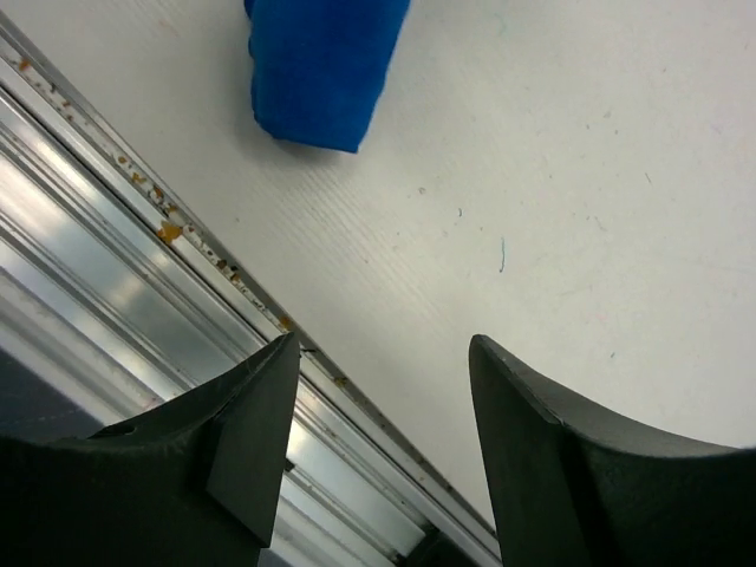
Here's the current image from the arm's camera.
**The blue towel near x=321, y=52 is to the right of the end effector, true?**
no

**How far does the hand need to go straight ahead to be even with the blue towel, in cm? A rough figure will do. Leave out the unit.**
13

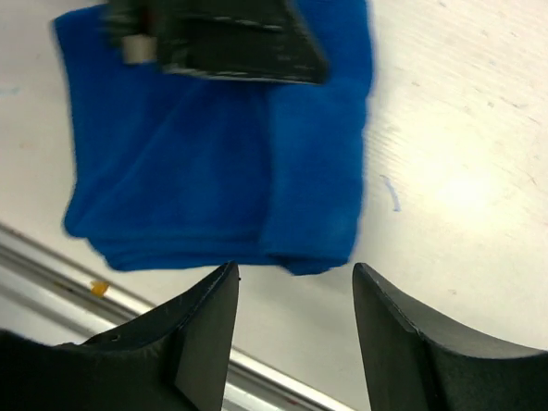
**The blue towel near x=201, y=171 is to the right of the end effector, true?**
no

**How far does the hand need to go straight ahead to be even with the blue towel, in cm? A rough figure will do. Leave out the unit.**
7

